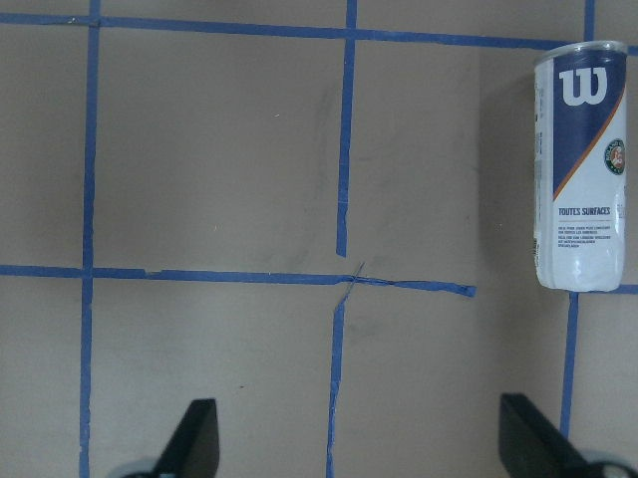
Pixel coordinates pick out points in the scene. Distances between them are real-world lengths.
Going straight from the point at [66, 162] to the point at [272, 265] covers 8.6in.
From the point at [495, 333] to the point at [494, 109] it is 8.7in.
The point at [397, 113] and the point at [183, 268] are 10.0in apart.
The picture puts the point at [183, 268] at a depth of 17.4in.
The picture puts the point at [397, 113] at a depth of 17.7in.
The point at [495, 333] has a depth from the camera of 18.0in.
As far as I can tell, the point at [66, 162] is 17.2in from the camera.
